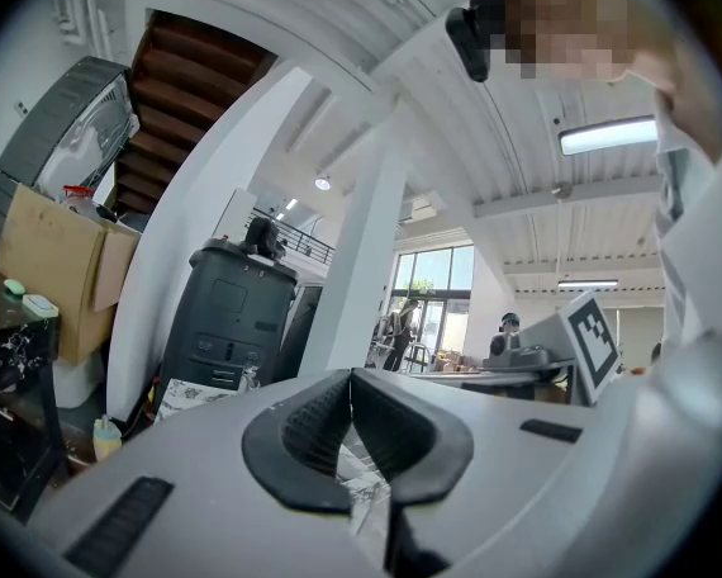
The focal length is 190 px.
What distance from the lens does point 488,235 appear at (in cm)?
248.6

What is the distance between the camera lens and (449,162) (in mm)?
1599

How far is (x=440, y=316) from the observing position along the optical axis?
600.5cm

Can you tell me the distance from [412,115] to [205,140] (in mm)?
1513

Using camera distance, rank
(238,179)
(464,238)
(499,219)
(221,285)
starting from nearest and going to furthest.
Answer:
(221,285), (238,179), (499,219), (464,238)

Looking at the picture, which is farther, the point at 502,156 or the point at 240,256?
the point at 502,156

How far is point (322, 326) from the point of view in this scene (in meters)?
0.873

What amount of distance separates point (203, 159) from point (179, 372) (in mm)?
950

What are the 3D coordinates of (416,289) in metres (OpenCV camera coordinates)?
(1.973, 0.030, 6.732)

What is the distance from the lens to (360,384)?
98 millimetres

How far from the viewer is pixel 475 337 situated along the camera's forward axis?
196.50 inches

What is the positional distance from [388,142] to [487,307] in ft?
18.033

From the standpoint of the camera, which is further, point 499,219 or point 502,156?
point 499,219

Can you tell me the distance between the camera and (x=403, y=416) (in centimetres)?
7.1

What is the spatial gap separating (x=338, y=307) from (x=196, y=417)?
0.775 m

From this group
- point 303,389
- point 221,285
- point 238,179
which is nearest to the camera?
point 303,389

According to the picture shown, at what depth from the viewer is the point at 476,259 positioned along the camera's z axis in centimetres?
559.9

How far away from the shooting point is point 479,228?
2267mm

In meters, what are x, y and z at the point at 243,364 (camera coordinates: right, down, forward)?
(-0.554, 0.369, 0.791)

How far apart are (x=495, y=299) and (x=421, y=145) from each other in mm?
5063

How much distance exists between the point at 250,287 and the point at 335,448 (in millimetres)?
896

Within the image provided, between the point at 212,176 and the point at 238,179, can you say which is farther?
the point at 238,179

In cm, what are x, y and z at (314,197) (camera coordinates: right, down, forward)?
(-143.5, -289.3, 550.9)
